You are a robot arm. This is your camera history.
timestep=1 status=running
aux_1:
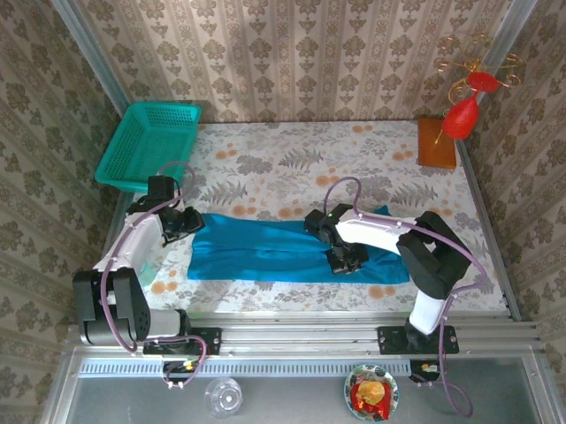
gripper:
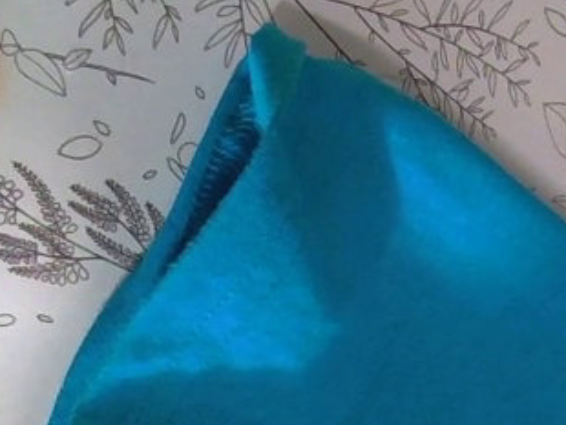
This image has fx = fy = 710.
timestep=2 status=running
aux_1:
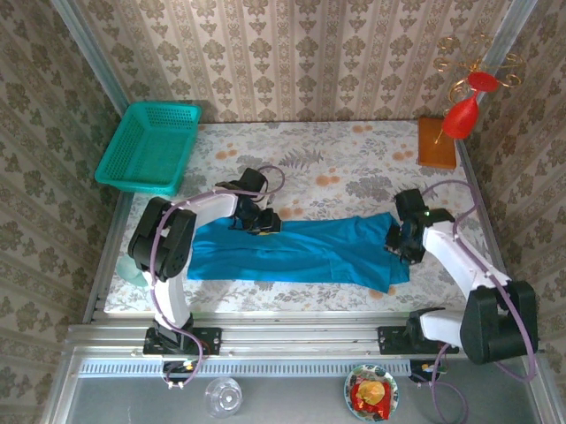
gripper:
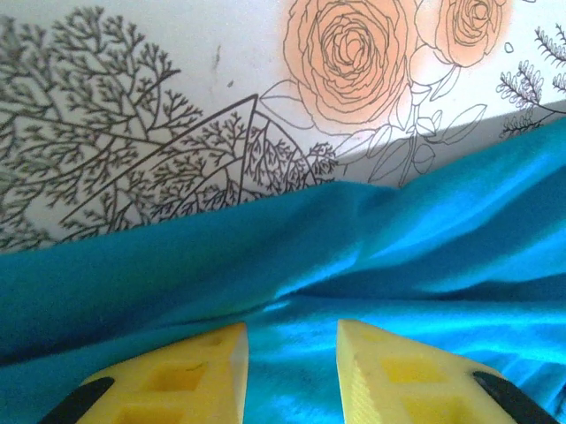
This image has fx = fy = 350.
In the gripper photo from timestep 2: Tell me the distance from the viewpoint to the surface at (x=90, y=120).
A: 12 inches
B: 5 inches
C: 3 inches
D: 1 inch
C
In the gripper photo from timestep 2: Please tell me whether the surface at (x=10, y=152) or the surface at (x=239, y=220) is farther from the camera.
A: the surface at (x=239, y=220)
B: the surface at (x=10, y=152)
A
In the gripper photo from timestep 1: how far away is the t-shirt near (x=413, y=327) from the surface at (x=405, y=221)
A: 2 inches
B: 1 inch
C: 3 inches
B
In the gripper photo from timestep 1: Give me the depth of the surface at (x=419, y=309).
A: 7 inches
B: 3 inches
A
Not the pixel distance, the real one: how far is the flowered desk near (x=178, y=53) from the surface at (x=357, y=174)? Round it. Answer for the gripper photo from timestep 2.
2 inches
